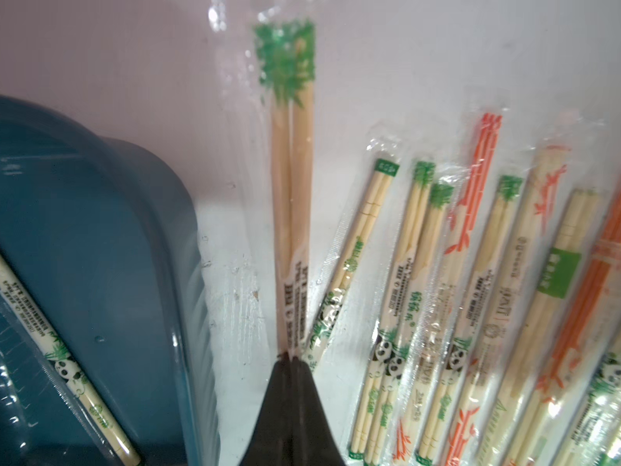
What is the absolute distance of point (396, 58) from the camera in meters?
0.13

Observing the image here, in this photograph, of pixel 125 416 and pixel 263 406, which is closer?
pixel 263 406

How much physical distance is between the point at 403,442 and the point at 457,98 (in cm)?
21.2

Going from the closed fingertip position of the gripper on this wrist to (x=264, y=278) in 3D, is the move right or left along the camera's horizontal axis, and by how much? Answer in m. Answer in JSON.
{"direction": "left", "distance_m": 0.019}

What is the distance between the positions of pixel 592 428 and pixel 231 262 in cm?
27.8

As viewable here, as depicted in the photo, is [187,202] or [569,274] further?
[569,274]

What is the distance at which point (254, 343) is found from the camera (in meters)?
0.17

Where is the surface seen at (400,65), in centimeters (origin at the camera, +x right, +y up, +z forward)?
(4.3, 7.6, 13.0)

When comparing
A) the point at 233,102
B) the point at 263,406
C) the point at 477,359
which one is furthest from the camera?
the point at 477,359

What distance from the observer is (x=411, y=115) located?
0.14 meters

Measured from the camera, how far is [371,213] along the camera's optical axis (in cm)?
14.8

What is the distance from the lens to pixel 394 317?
0.552 feet

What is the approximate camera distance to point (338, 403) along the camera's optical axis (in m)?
0.18

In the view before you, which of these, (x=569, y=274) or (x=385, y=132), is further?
(x=569, y=274)

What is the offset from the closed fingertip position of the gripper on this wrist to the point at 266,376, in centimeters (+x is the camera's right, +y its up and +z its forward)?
(-2.2, -4.1, 7.9)

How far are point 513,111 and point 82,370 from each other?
0.950 feet

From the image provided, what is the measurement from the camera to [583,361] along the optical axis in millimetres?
189

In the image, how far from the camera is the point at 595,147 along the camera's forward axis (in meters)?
0.15

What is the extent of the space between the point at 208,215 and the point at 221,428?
14.7cm

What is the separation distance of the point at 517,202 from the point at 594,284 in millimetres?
71

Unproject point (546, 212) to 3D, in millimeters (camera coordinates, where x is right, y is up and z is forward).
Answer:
(130, 11, 157)

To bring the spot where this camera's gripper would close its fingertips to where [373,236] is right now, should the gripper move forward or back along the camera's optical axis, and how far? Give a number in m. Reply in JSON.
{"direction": "forward", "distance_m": 0.058}

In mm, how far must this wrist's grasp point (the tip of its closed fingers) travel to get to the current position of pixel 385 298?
88

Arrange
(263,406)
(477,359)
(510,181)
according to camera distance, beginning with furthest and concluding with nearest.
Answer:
(477,359) → (510,181) → (263,406)

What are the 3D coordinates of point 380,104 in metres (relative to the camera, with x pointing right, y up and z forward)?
(0.035, 0.061, 0.134)

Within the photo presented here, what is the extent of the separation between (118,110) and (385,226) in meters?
0.15

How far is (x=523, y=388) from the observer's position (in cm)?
19.0
